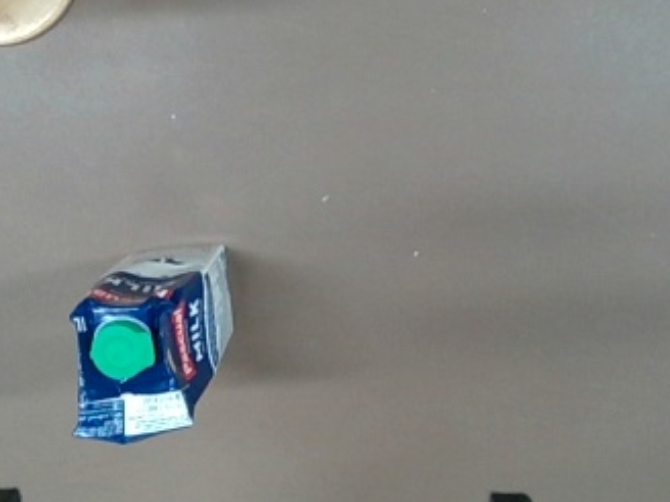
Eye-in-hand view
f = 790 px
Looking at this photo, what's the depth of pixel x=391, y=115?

60.4 centimetres

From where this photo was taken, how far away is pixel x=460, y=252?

62.4 centimetres

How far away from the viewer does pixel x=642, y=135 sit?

61.6 centimetres

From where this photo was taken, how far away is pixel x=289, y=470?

64.9 centimetres

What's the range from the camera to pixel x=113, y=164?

60.0 centimetres

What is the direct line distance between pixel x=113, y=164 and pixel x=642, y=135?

40.7 centimetres

